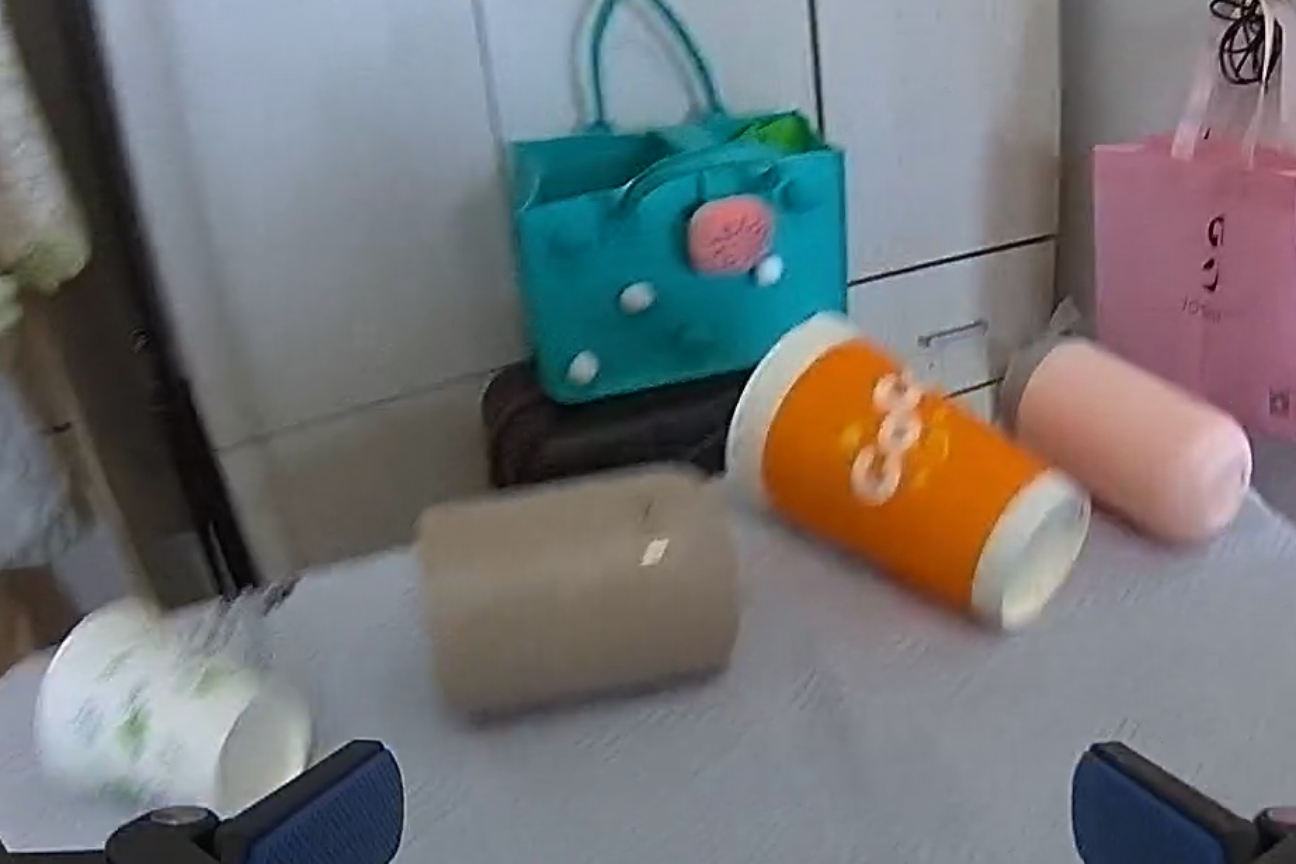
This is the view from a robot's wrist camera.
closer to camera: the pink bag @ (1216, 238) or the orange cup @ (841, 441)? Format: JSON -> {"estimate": "orange cup"}
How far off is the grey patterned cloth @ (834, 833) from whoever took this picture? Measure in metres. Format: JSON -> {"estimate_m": 0.32}
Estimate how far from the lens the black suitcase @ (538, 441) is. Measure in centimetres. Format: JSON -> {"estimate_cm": 92}
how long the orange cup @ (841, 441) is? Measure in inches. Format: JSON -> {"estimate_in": 6}
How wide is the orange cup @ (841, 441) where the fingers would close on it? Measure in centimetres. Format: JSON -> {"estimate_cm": 7}
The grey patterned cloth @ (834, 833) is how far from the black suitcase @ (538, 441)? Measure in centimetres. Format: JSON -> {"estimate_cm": 66}
